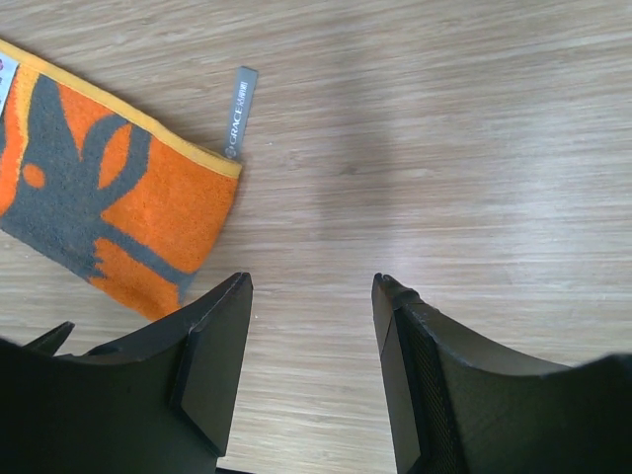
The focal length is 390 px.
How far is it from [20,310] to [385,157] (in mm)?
346

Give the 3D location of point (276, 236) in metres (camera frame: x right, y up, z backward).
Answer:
(-0.027, 0.000, -0.253)

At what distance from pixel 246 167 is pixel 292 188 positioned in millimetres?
33

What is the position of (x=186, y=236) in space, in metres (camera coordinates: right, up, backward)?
(-0.086, 0.000, -0.252)

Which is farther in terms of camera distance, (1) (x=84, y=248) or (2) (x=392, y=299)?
(1) (x=84, y=248)

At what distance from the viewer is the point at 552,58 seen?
186 millimetres

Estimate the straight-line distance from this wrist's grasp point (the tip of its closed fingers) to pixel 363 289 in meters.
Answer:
0.104

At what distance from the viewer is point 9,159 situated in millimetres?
280

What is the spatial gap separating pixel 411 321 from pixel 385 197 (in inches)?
5.42

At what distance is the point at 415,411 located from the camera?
9.0 centimetres

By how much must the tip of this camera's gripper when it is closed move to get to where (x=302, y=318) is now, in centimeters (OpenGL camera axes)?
(-0.7, -3.8, -11.6)

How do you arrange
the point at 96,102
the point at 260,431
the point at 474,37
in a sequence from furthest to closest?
the point at 260,431 → the point at 96,102 → the point at 474,37

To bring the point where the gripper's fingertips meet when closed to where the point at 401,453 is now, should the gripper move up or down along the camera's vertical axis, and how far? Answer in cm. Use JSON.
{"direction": "down", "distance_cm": 4.2}

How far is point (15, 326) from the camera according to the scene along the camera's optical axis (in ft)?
1.146

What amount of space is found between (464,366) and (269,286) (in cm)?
21.1

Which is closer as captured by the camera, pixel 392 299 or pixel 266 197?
pixel 392 299

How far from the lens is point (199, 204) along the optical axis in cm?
24.5

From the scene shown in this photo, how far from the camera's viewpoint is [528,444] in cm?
4.9

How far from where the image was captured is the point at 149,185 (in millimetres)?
253

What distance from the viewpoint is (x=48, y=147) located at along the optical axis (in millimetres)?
267

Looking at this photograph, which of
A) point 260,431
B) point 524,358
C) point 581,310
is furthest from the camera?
point 260,431

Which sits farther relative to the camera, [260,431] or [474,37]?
[260,431]

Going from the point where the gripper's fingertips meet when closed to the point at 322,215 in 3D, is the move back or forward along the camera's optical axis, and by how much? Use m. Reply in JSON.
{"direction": "forward", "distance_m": 0.091}

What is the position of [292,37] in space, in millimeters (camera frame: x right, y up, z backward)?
(-14, 112, -215)

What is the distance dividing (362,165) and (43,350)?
0.215 meters

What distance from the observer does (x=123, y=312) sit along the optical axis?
0.309 m

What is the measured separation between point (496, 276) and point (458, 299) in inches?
1.01
